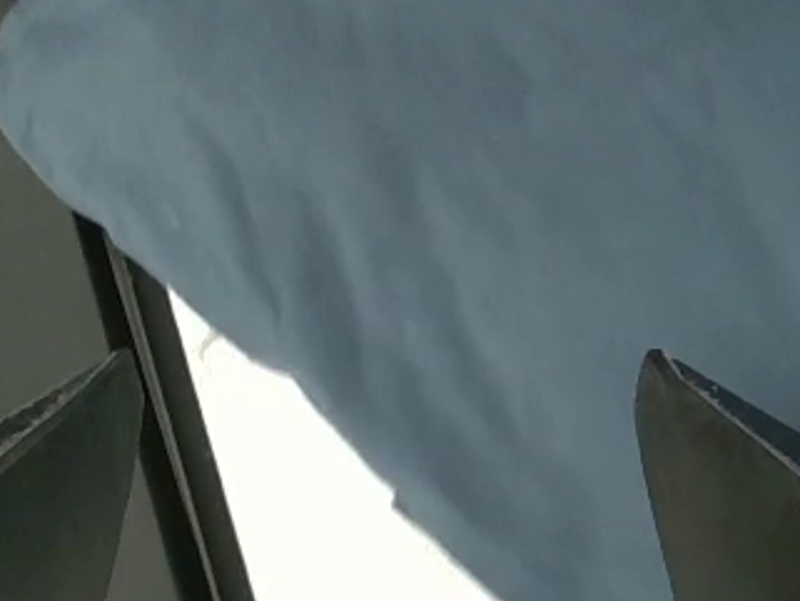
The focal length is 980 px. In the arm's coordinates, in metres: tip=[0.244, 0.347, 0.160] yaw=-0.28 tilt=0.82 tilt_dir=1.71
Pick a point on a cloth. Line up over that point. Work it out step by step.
Cloth: at (509, 23)
Where the gripper would land: (578, 270)
Gap right in the picture ≈ -0.021 m
Gap up in the picture ≈ 0.067 m
Picture right, in the arm's axes = (cos(yaw), sin(yaw)) = (cos(-0.28), sin(-0.28)) = (0.961, -0.276)
Picture up, in the arm's axes = (-sin(yaw), cos(yaw)) = (0.276, 0.961)
Move = gap right * picture right + gap up * picture up = -0.021 * (0.961, -0.276) + 0.067 * (0.276, 0.961) = (-0.002, 0.070) m
Target = tip + move = (0.244, 0.347) + (-0.002, 0.070) = (0.242, 0.417) m
Distance to move = sqrt((-0.002)^2 + 0.070^2) = 0.070 m
Lined up before the move (within 0.02 m)? 0.070 >= 0.02, so no
